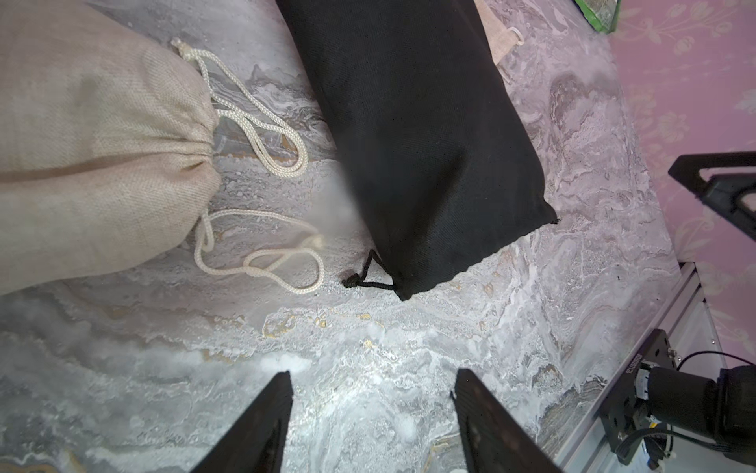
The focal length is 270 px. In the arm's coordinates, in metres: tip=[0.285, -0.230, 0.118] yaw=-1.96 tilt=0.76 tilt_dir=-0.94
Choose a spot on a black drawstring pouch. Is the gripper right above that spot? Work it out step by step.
Black drawstring pouch: at (439, 160)
Spot straight below the gripper: (309, 330)
Offset right in the image ≈ 0.064 m
Offset up in the image ≈ 0.105 m
Image right, in the arm's axes = (cos(yaw), sin(yaw)) = (cos(-1.96), sin(-1.96)) = (-0.379, -0.925)
Image up, in the arm's axes = (-sin(yaw), cos(yaw)) = (0.925, -0.379)
Move = offset right × image right + offset up × image up = 0.064 × (-0.379, -0.925) + 0.105 × (0.925, -0.379) = (0.073, -0.099) m
New position = tip + move = (0.285, -0.230) + (0.073, -0.099) = (0.358, -0.329) m
Length of the move = √(0.073² + (-0.099)²) = 0.123 m
Lined up (within 0.02 m)? 0.123 ≥ 0.02, so no
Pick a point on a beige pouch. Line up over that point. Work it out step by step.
Beige pouch: at (111, 179)
Spot straight below the gripper: (309, 330)
Offset right in the image ≈ -0.095 m
Offset up in the image ≈ 0.070 m
Image right, in the arm's axes = (cos(yaw), sin(yaw)) = (cos(-1.96), sin(-1.96)) = (-0.379, -0.925)
Image up, in the arm's axes = (-sin(yaw), cos(yaw)) = (0.925, -0.379)
Move = offset right × image right + offset up × image up = -0.095 × (-0.379, -0.925) + 0.070 × (0.925, -0.379) = (0.101, 0.061) m
New position = tip + move = (0.285, -0.230) + (0.101, 0.061) = (0.386, -0.169) m
Length of the move = √(0.101² + 0.061²) = 0.118 m
Already lined up (within 0.02 m)? 0.118 ≥ 0.02, so no
